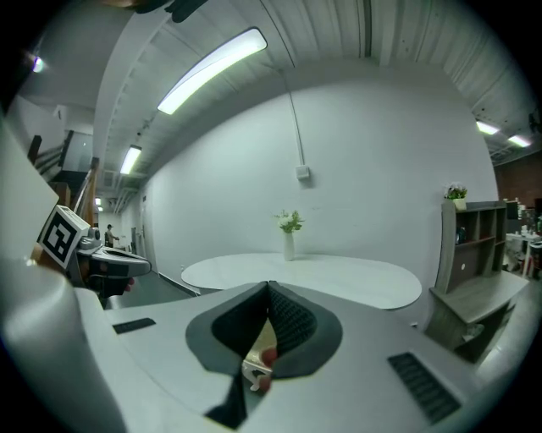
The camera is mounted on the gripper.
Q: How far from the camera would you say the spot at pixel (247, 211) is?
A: About 42.3 inches.
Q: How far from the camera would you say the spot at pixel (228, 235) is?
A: About 46.2 inches.
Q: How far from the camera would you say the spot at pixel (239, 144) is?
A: About 43.4 inches.
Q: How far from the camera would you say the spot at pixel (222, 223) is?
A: About 47.4 inches.
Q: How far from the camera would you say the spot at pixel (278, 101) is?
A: About 36.5 inches.
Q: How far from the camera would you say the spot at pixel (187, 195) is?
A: About 57.4 inches.
